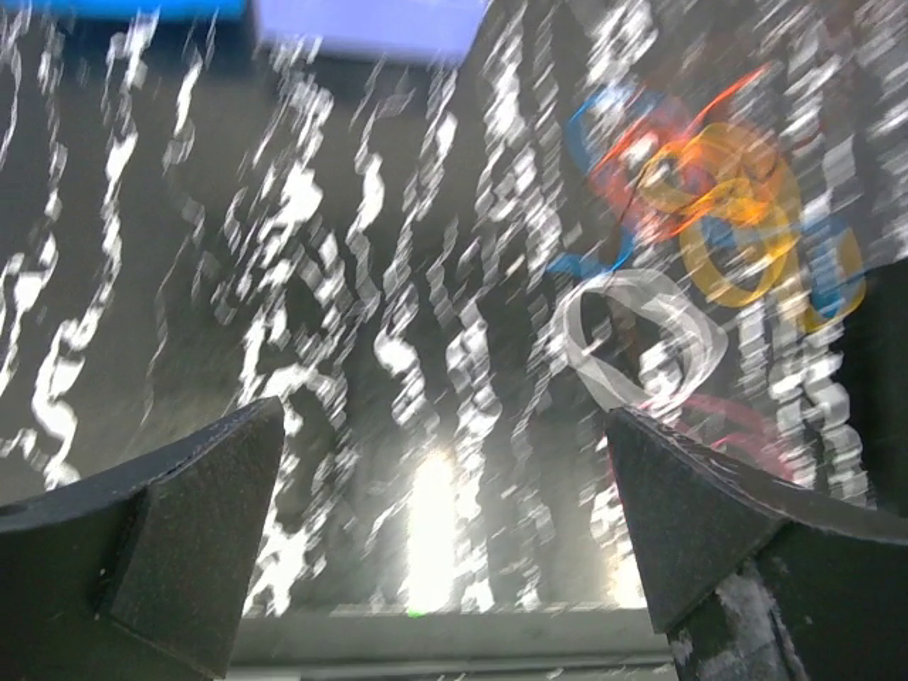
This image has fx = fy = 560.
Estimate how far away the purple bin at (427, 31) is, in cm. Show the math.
Real size ≈ 16.6 cm
Opposite edges: (260, 32), (475, 32)
Apparent size = 475 - 260 = 215 px
Depth = focal length · real size / apparent size = 560 · 16.6 / 215 = 43.2 cm
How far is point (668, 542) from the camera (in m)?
0.10
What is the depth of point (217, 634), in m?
0.11
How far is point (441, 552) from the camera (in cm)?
38.9
